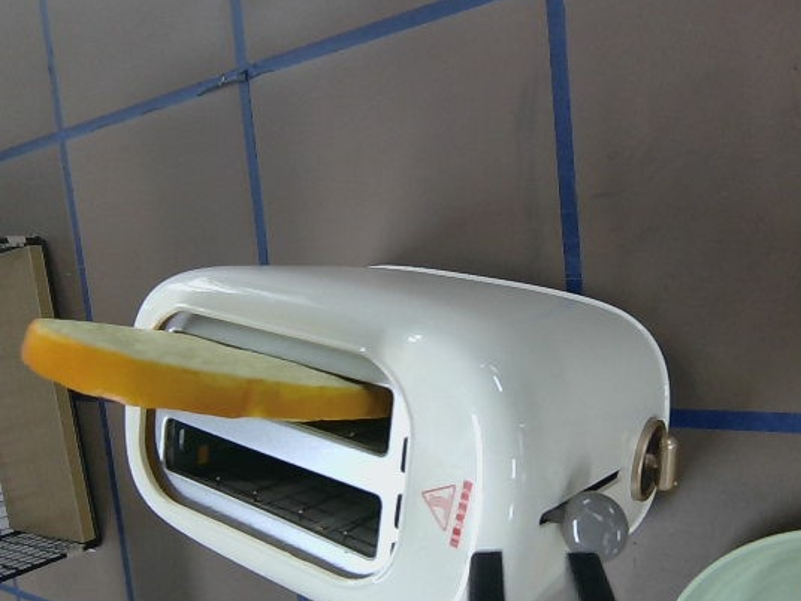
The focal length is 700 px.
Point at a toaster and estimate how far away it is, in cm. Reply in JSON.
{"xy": [529, 389], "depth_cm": 23.6}
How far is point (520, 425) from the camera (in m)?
0.228
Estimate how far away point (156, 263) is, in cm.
57.6
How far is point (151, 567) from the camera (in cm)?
64.6
